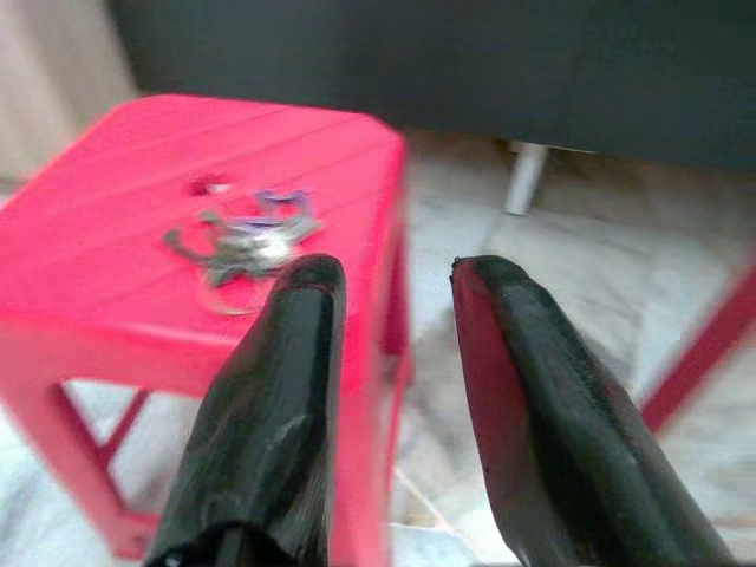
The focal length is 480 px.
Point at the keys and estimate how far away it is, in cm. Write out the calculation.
Location: (245, 242)
Opposite edges: (192, 260), (313, 215)
Size in pixels = √((313 - 192)² + (260 - 215)²) = 129 px
Actual size ≈ 8.0 cm
Distance from the camera = focal length × actual size / size in pixels = 480 × 8.0 / 129 = 29.8 cm
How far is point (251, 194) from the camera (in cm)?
33.2
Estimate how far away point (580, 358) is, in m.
0.062
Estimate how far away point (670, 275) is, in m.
0.930
